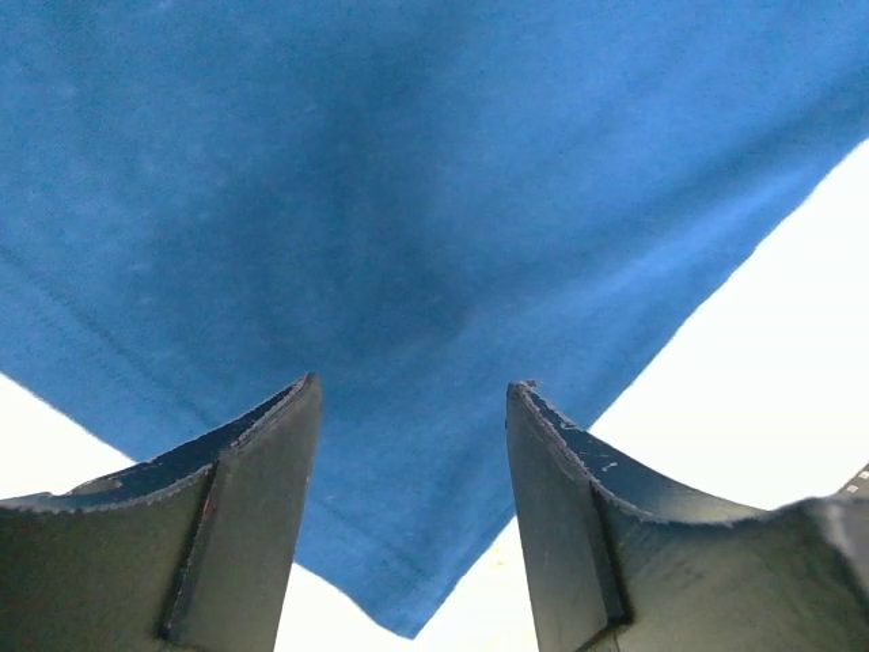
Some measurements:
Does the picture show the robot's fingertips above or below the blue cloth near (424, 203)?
below

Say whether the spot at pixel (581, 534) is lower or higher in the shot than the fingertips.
lower

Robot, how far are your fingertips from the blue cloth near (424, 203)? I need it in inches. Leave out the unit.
2.4

